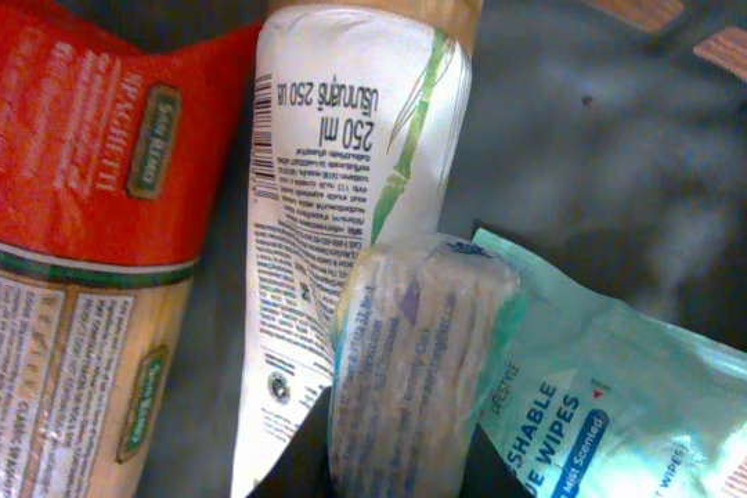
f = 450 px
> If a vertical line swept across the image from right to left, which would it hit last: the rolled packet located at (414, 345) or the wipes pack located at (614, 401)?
the rolled packet
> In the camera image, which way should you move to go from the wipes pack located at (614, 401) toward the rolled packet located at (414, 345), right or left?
left
